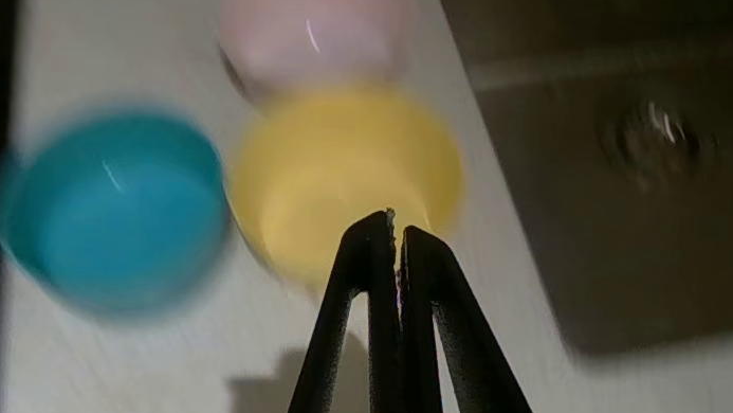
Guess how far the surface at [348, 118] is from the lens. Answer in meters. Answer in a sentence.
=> Its depth is about 0.401 metres.
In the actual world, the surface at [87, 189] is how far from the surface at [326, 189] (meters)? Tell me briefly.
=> Straight line: 0.143 metres.
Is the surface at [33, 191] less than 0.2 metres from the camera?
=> Nope.
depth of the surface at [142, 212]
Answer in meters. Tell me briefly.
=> Close to 0.402 metres.
